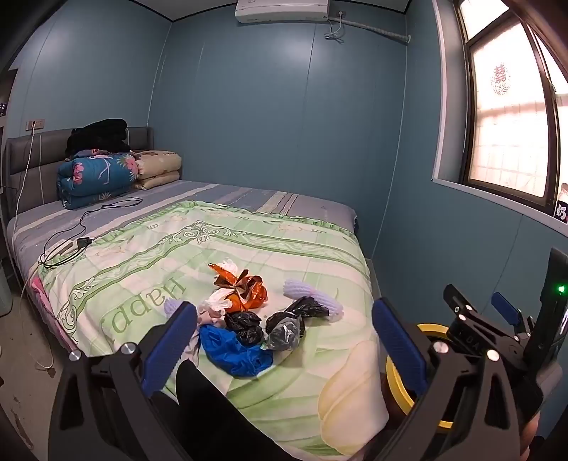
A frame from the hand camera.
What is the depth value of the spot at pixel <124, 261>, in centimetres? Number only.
53.9
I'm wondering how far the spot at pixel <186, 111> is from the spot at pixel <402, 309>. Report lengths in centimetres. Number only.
258.9
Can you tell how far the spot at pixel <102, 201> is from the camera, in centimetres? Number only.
116.5
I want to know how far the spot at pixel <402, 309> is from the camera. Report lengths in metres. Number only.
1.017
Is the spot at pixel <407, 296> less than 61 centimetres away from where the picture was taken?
no
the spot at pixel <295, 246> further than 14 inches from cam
yes
